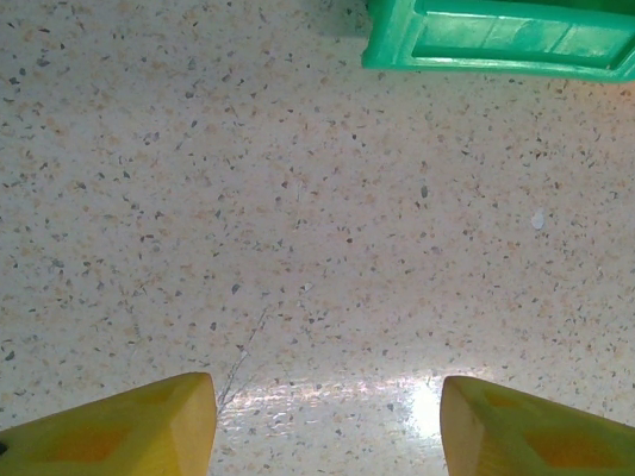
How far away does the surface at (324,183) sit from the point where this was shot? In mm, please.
202 mm
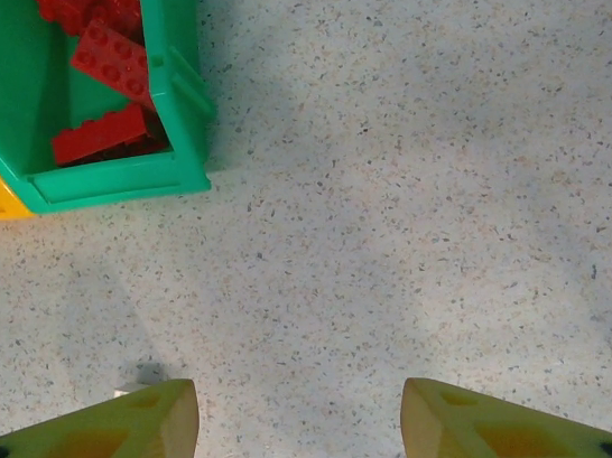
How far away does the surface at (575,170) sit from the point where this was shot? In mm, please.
252 mm
